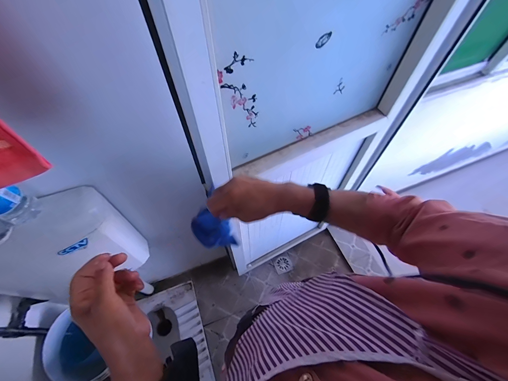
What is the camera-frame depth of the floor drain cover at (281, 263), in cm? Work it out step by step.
Edge pixels: (278, 256), (287, 272)
True size across the line of sight ≈ 10.6 cm
Size in pixels = sqrt((287 - 278)^2 + (272 - 256)^2) = 18 px
Focal length ≈ 240 px
Distance from the camera = focal length * true size / size in pixels = 240 * 10.6 / 18 = 141.3 cm
